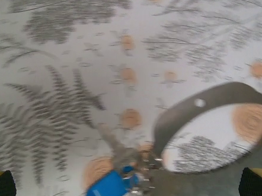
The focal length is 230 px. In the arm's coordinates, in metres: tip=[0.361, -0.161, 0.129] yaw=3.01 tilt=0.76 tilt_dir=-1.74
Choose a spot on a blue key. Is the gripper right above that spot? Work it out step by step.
Blue key: pixel (107, 190)
Where the gripper would land: (121, 174)
Gap right in the image ≈ -0.013 m
Gap up in the image ≈ -0.012 m
Image right, in the arm's axes = (cos(yaw), sin(yaw)) = (cos(3.01), sin(3.01)) = (-0.991, 0.131)
Image up, in the arm's axes = (-sin(yaw), cos(yaw)) = (-0.131, -0.991)
Move = gap right × image right + gap up × image up = -0.013 × (-0.991, 0.131) + (-0.012) × (-0.131, -0.991) = (0.014, 0.010) m
Target = tip + move = (0.361, -0.161) + (0.014, 0.010) = (0.375, -0.151) m
Distance to move = √(0.014² + 0.010²) = 0.017 m
Lined up (within 0.02 m)? 0.017 < 0.02, so yes
